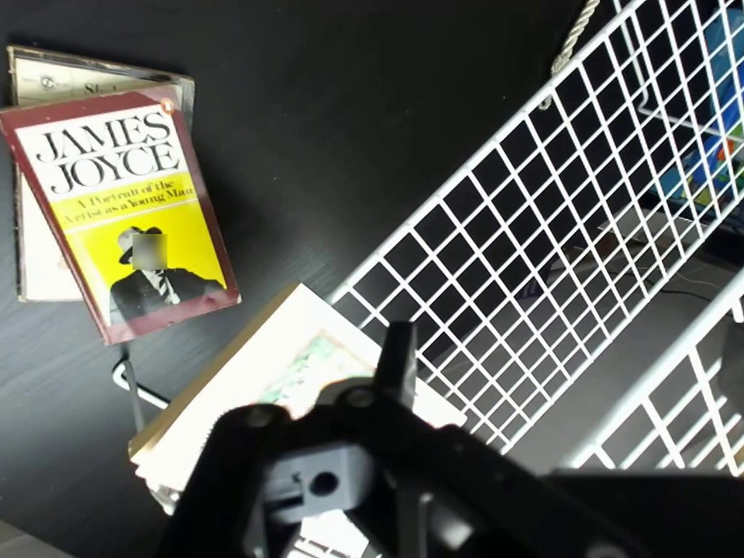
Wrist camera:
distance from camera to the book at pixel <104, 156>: 0.396 m.
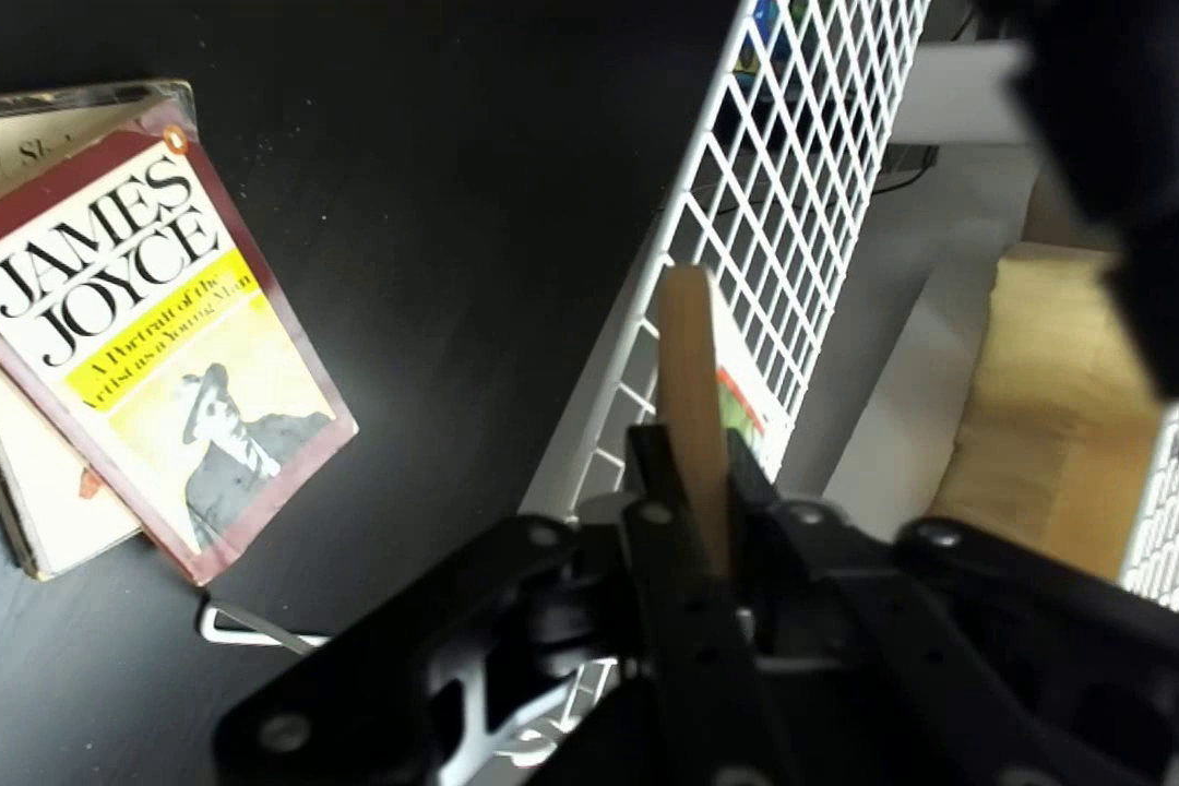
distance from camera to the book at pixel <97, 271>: 0.292 m.
